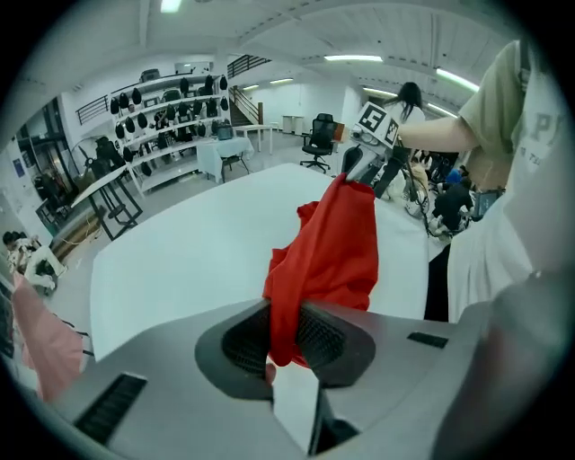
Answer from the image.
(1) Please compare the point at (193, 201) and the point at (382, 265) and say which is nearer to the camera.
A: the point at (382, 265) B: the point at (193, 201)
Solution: A
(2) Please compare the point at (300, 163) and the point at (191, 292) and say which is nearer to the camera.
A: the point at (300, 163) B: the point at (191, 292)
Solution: B
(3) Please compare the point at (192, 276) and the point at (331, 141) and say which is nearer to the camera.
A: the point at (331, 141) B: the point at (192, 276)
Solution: B
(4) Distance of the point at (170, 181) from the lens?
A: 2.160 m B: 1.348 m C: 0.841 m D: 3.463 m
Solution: A
